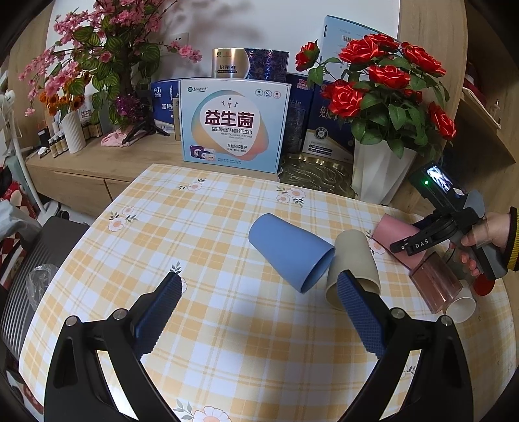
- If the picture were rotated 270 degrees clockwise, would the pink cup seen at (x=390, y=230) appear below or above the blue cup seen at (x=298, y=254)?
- Above
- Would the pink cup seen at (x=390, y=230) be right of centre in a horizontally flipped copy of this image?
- No
